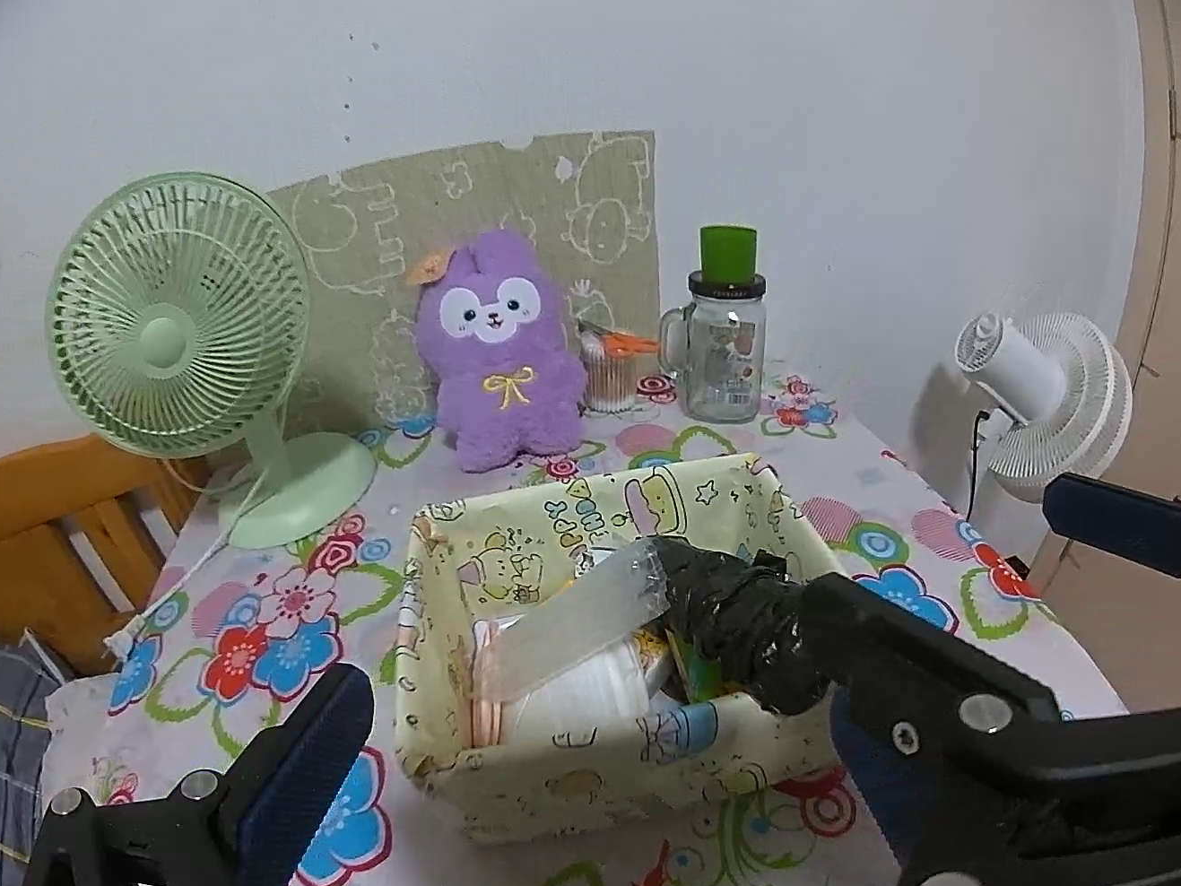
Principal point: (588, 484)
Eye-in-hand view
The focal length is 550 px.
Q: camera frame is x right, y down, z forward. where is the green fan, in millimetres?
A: (-270, -126, 260)
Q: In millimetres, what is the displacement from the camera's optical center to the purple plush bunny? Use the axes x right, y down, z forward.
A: (-94, -167, 455)
